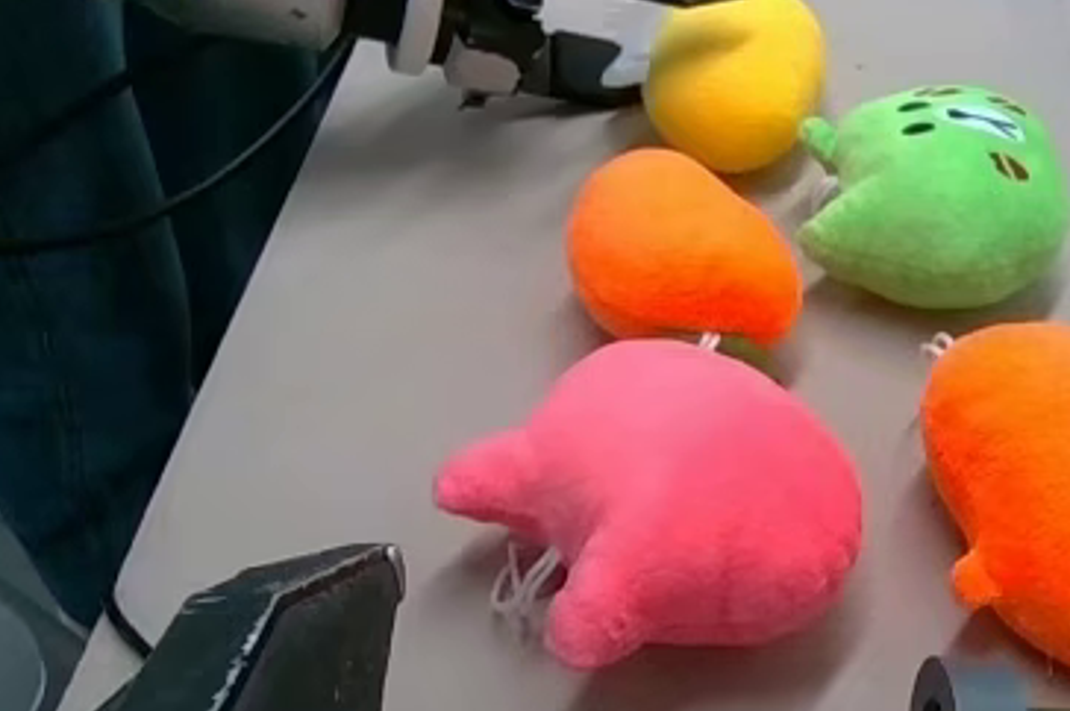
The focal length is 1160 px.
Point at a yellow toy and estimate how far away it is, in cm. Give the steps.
Location: (733, 80)
Opposite edges: (659, 33), (809, 108)
Apparent span = √((809 − 659)² + (108 − 33)²) = 168 px
Physical span ≈ 6.1 cm
Depth = focal length × physical span ÷ apparent span = 1160 × 6.1 ÷ 168 = 42.1 cm
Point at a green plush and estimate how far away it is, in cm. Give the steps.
Location: (948, 213)
Opposite edges: (833, 198), (1068, 198)
Apparent span = 1068 − 833 = 235 px
Physical span ≈ 8.1 cm
Depth = focal length × physical span ÷ apparent span = 1160 × 8.1 ÷ 235 = 40.0 cm
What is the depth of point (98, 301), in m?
0.735
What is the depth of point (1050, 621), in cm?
28.5
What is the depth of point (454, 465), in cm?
28.8
